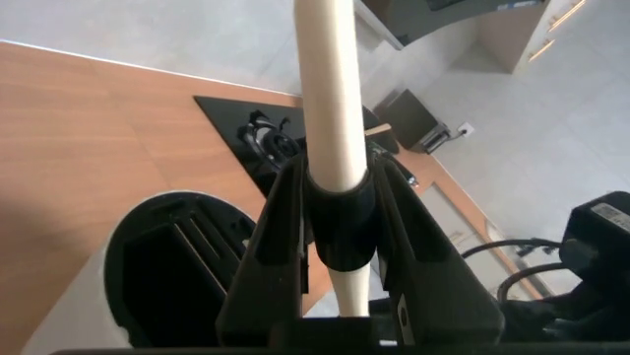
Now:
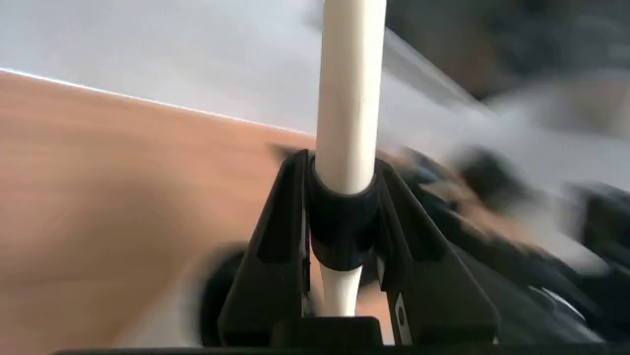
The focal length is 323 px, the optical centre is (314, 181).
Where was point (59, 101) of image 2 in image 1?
out of view
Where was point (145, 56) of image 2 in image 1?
out of view
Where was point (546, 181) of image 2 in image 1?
[454, 114]
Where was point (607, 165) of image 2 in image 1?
[500, 93]
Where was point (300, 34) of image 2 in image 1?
out of view
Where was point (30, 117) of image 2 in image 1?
out of view
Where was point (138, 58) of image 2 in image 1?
out of view
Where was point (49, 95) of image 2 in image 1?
out of view
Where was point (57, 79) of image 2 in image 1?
out of view
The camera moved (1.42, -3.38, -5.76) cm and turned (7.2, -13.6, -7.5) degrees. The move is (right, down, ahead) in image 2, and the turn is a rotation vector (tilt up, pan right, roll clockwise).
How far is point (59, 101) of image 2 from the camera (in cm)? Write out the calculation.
Match in image 1: out of view, so can't triangulate
Estimated depth ≈ 51.4 cm
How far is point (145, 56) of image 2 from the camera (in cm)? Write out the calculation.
Match in image 1: out of view, so can't triangulate
Estimated depth ≈ 58.0 cm
